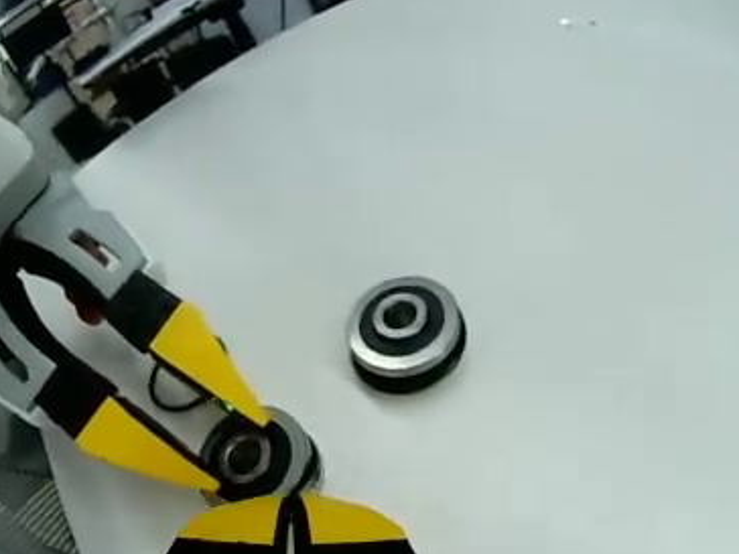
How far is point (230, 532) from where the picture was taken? 2.9 in
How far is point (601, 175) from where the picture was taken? 8.1 in
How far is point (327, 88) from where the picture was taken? 14.8 in
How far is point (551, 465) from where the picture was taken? 4.8 in
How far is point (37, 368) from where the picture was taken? 4.3 in
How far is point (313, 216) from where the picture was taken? 9.5 in
